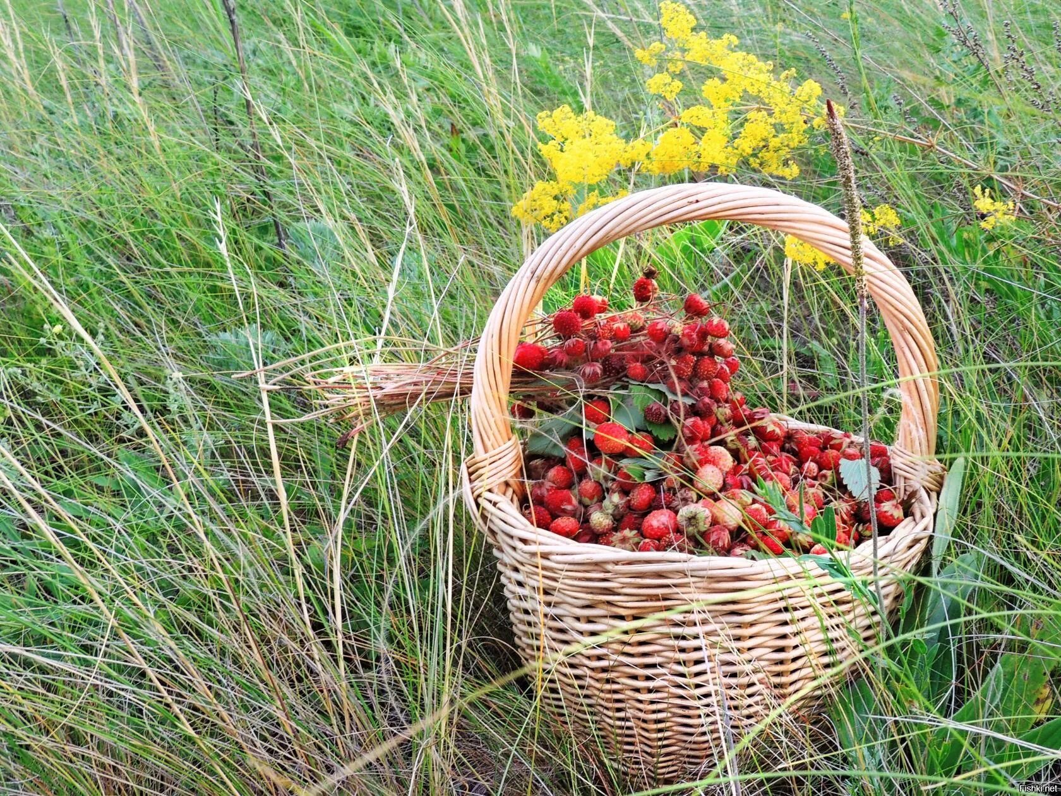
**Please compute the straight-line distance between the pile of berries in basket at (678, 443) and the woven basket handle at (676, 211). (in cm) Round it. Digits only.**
10

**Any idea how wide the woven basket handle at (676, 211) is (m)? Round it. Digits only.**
0.18

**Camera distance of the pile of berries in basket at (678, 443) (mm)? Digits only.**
647

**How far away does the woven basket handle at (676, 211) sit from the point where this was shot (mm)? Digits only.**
622

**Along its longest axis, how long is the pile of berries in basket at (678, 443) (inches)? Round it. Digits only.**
7

